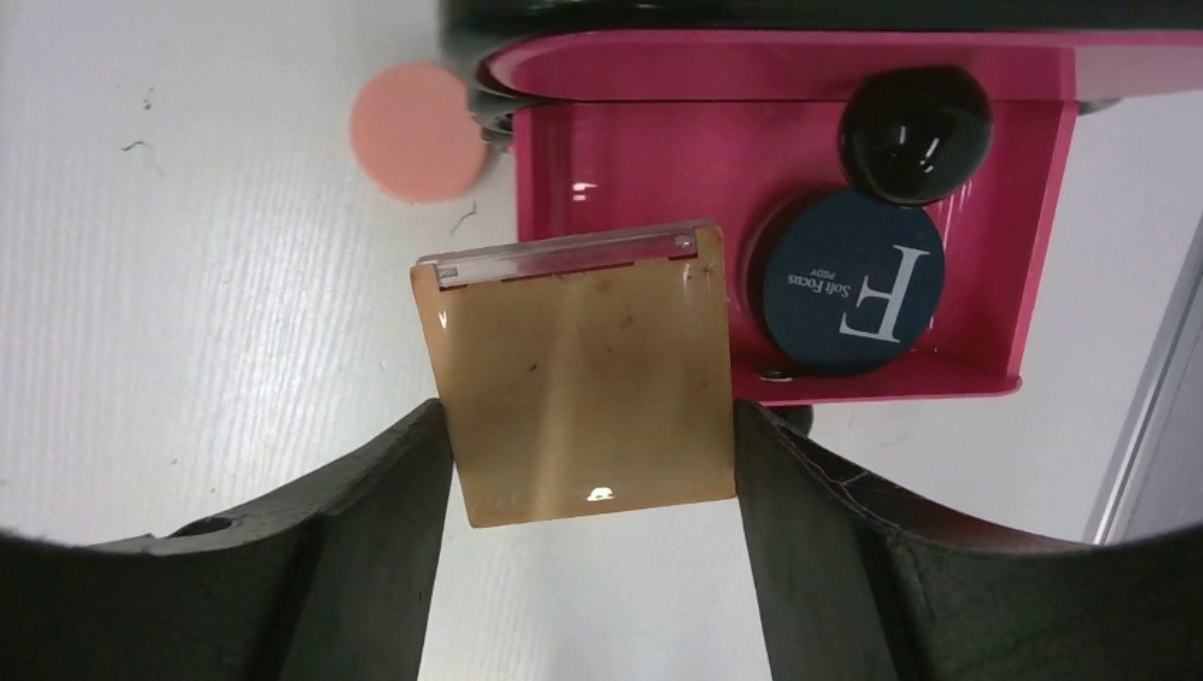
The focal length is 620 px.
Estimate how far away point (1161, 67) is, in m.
0.129
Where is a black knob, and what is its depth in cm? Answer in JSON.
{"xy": [917, 128], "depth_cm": 12.6}
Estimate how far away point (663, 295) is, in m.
0.137
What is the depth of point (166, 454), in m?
0.274
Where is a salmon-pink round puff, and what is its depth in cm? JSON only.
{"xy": [414, 131], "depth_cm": 24.7}
